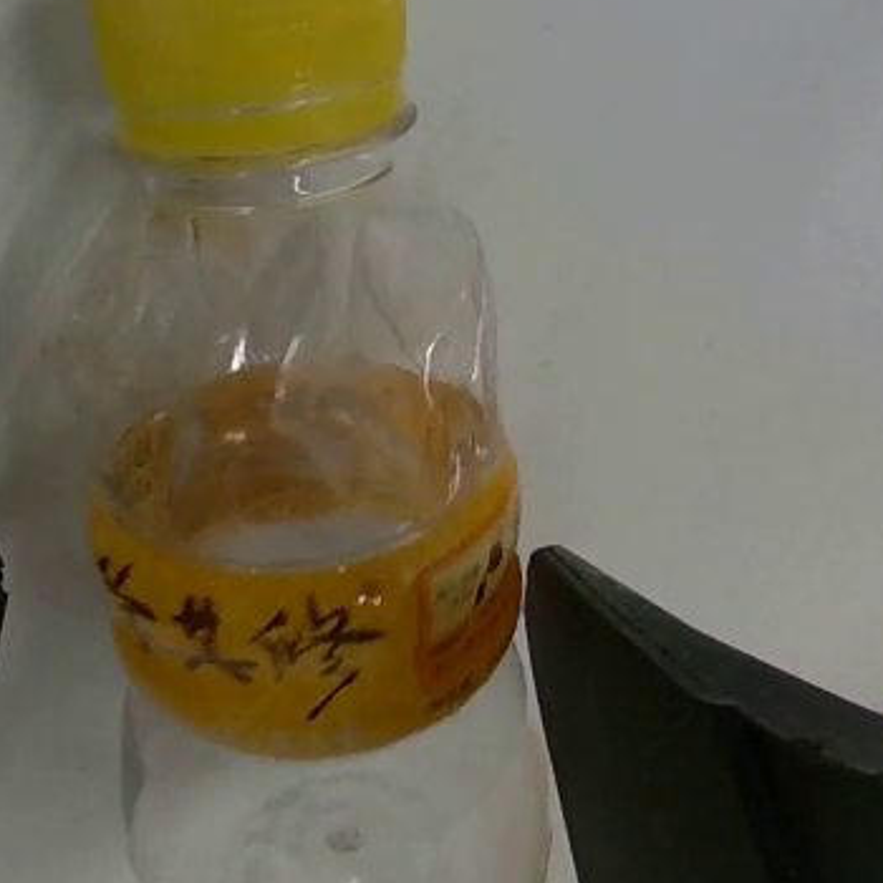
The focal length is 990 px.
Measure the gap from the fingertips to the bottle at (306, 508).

3.3 cm, roughly.

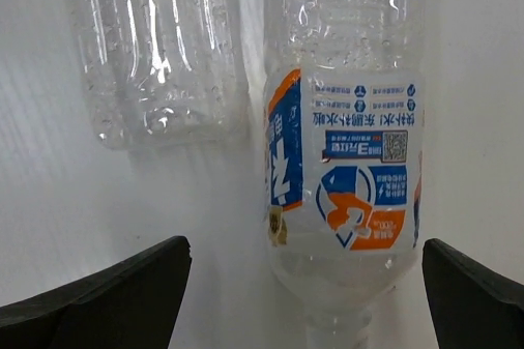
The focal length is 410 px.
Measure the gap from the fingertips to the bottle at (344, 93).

5.7 cm, roughly.

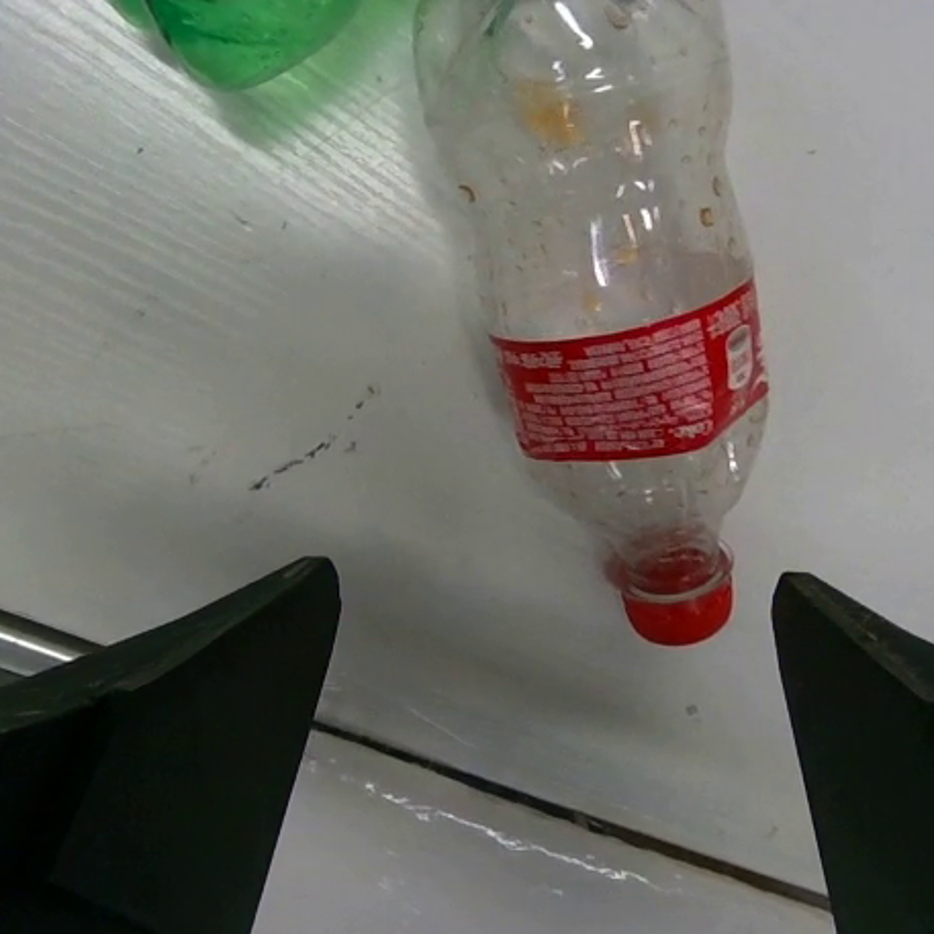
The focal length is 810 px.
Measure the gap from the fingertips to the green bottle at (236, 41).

11.4 cm, roughly.

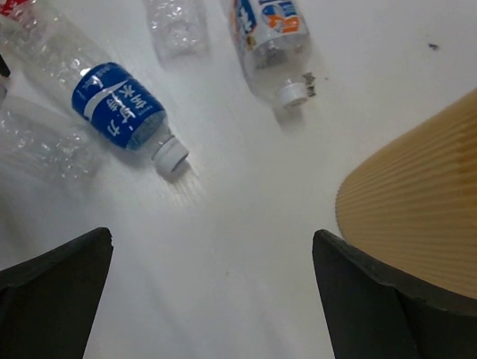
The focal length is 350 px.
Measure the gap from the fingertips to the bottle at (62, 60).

32.8 cm, roughly.

